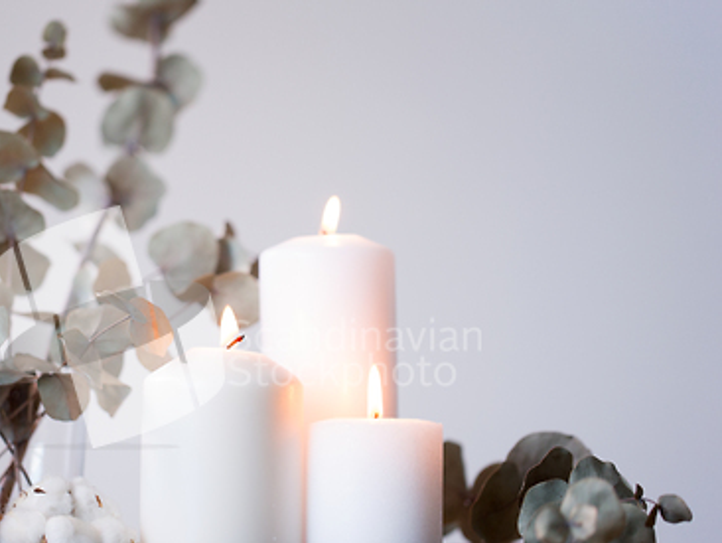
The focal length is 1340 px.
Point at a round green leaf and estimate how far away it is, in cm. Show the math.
Position in the image: (452, 486)
Opposite edges: (446, 534), (452, 441)
Apparent size = sqrt((452 - 446)^2 + (534 - 441)^2) = 93 px
Real size: about 5.1 cm
Depth = focal length * real size / apparent size = 1340 * 5.1 / 93 = 73.5 cm
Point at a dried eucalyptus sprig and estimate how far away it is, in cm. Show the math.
Position in the image: (557, 506)
Opposite edges: (444, 482), (689, 520)
Apparent size = sqrt((689 - 444)^2 + (520 - 482)^2) = 248 px
Real size: about 10.5 cm
Depth = focal length * real size / apparent size = 1340 * 10.5 / 248 = 56.7 cm
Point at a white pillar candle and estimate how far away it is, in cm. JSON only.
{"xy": [221, 466], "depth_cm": 58.5}
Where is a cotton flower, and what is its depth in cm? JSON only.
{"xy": [66, 532], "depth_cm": 58.3}
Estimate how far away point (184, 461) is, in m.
0.59
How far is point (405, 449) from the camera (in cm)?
58.7
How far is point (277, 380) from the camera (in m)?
0.60
